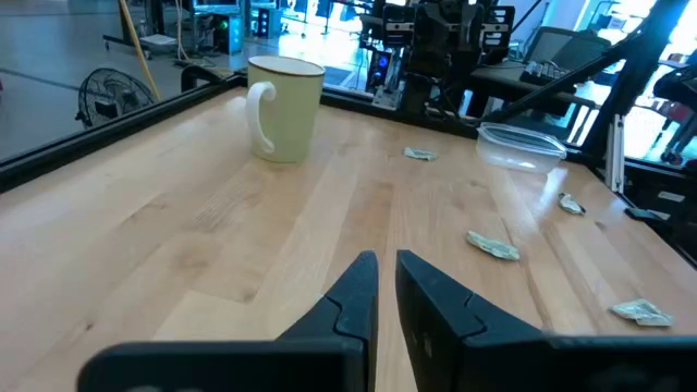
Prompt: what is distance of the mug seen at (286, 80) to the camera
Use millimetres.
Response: 400 millimetres

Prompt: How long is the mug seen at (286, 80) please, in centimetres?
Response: 13.5 centimetres

